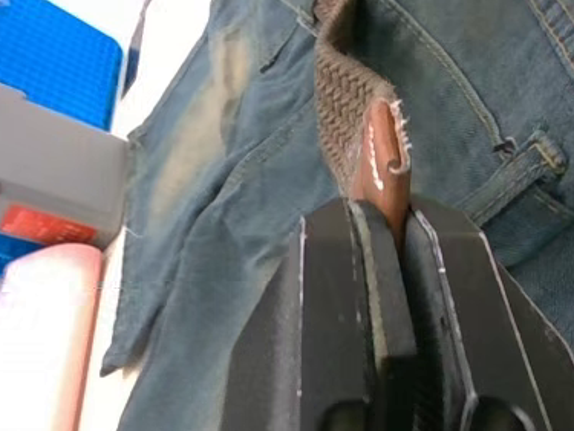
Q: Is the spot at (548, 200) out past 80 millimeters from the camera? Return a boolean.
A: True
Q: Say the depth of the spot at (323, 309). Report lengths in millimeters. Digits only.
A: 63
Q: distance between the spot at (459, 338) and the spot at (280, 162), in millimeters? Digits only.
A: 266
